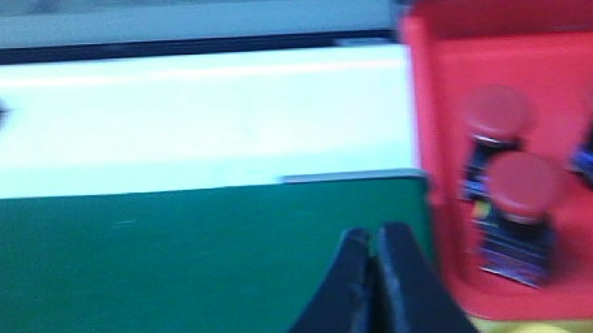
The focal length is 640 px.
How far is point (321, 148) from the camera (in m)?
0.439
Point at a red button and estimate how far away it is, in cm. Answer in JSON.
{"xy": [498, 111], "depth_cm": 34.8}
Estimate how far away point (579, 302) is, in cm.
32.1
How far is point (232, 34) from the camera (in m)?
0.510
